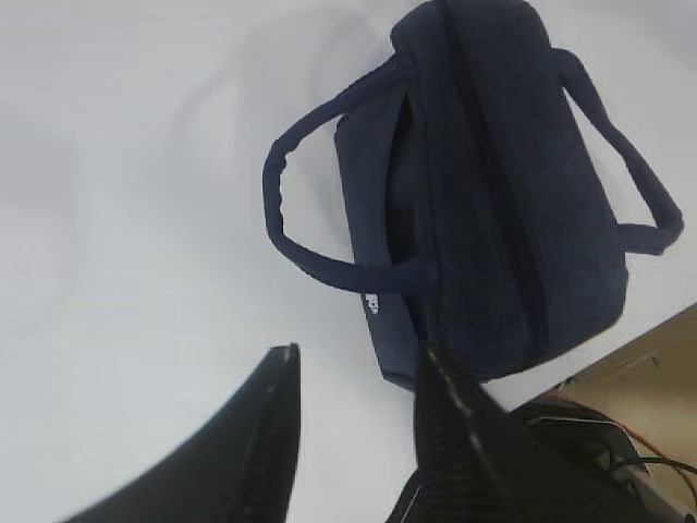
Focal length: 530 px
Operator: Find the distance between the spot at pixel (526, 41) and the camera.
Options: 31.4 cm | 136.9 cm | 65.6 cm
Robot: 31.4 cm
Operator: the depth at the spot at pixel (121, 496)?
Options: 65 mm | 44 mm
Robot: 65 mm
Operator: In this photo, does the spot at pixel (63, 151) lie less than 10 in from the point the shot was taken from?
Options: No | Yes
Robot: No
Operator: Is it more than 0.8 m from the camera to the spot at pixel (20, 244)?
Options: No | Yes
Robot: No
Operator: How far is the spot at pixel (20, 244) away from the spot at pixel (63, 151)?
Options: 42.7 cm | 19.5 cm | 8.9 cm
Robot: 8.9 cm
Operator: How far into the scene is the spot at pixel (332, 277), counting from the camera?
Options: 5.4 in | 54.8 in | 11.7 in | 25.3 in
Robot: 11.7 in
